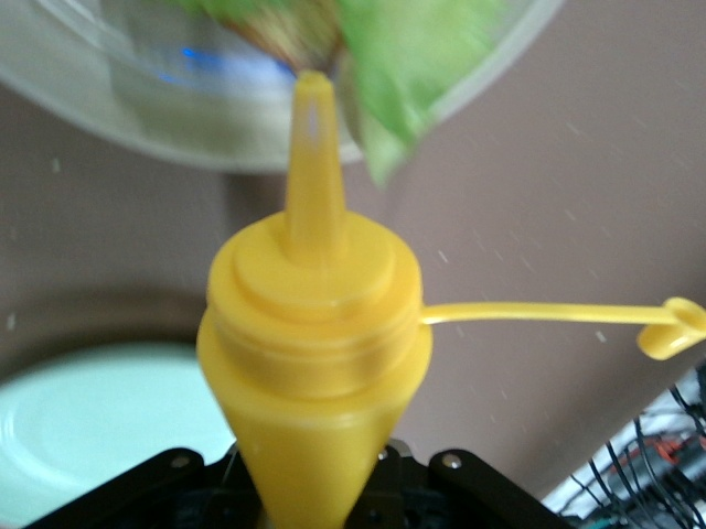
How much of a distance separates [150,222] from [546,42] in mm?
184

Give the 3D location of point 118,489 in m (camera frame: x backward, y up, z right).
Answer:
(-0.101, -0.053, -0.056)

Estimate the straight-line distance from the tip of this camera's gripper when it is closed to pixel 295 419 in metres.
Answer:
0.092

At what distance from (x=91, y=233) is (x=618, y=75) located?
244mm

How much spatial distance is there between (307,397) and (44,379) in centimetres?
20.4

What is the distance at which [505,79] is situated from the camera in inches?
7.13

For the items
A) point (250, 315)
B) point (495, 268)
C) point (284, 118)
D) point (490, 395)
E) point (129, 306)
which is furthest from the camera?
point (490, 395)

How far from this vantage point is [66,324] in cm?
20.7

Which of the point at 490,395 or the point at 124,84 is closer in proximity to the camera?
the point at 124,84

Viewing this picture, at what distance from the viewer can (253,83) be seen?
5.93 inches

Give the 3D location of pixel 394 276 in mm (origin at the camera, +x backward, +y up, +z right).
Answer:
(-86, -2, 8)

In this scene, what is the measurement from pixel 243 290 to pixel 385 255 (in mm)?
29

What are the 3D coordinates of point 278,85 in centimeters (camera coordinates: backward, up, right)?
(-15.2, 6.5, -2.8)

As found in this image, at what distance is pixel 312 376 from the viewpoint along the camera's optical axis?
75 mm

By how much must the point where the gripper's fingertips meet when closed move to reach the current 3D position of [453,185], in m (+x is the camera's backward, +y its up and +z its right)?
(-0.046, 0.099, 0.059)

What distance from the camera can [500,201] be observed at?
22.2 centimetres

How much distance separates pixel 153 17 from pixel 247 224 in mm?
88

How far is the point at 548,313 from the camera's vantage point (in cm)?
28.4

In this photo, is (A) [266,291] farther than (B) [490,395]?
No

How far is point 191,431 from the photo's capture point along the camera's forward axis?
0.279m

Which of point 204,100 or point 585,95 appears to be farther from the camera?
point 585,95

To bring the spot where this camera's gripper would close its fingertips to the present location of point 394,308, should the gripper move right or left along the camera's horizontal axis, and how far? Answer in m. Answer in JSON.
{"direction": "right", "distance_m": 0.018}

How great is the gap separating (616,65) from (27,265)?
274 millimetres

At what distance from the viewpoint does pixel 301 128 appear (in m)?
0.096

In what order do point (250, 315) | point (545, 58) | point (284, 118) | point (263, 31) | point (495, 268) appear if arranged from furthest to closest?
1. point (495, 268)
2. point (545, 58)
3. point (284, 118)
4. point (263, 31)
5. point (250, 315)

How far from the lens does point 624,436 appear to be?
0.481 metres

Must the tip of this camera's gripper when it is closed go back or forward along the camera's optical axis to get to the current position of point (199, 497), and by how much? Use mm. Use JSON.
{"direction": "back", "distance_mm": 72}
